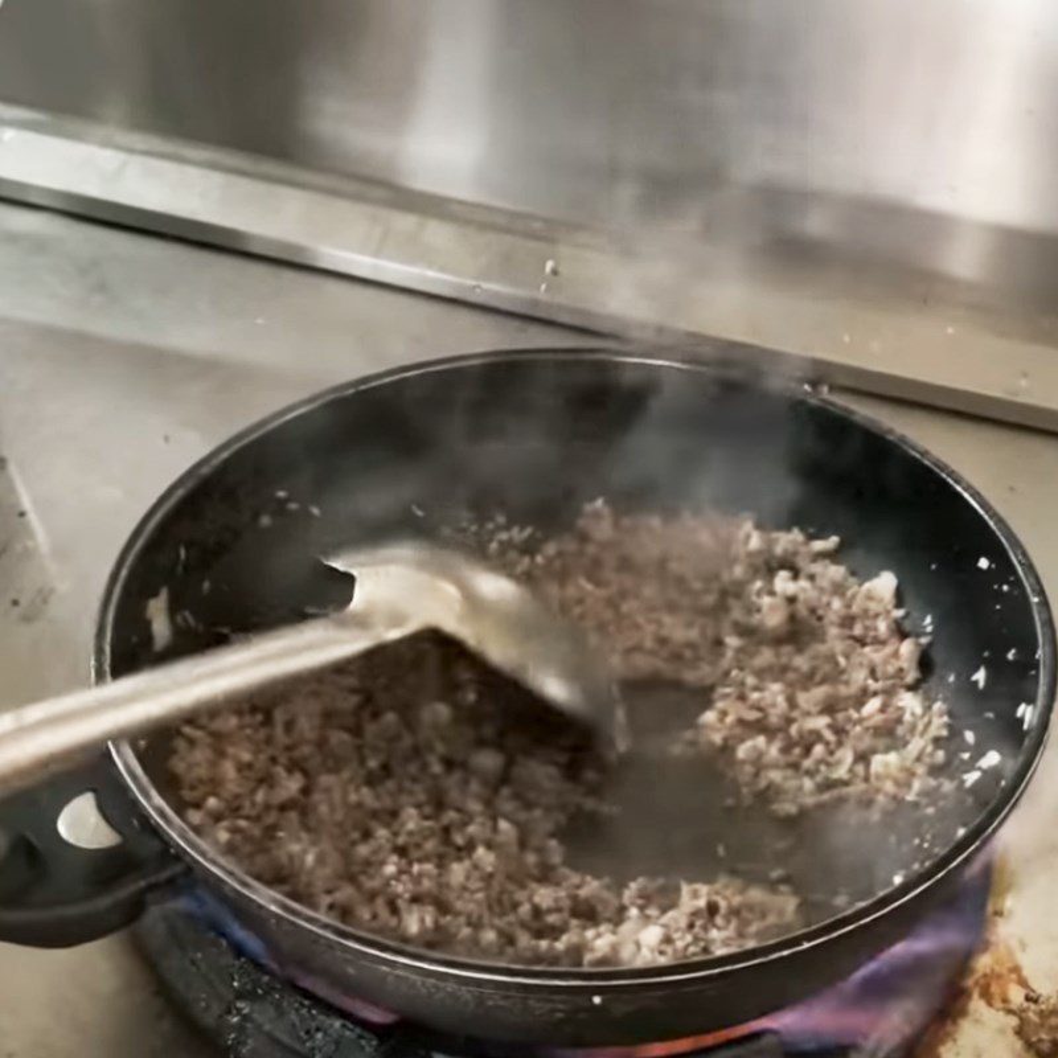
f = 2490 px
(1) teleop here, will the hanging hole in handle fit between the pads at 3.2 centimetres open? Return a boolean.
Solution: true
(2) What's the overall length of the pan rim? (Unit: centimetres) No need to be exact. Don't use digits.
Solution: twenty-eight centimetres
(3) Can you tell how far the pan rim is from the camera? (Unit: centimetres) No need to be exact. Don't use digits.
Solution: sixty-nine centimetres
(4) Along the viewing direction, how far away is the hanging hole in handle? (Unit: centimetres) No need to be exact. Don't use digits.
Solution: eighty-four centimetres
